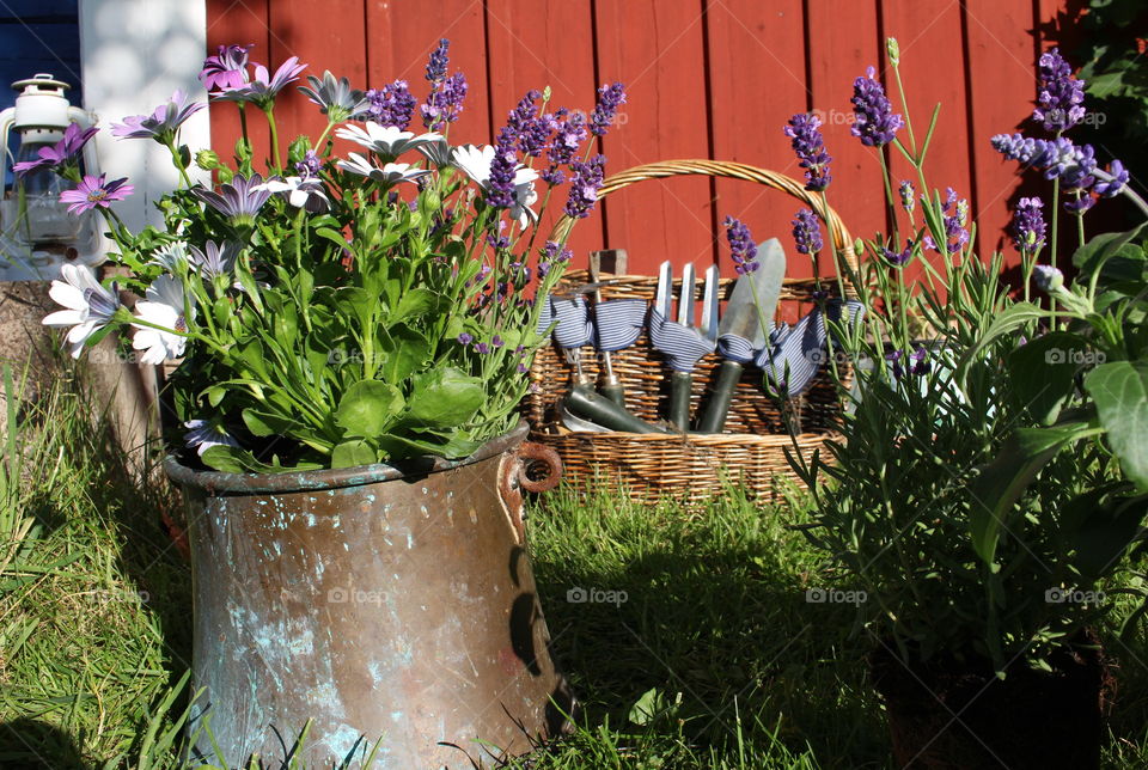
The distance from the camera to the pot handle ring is 4ft.
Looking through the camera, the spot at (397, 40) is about 6ft away.
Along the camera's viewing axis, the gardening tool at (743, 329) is 5ft out.
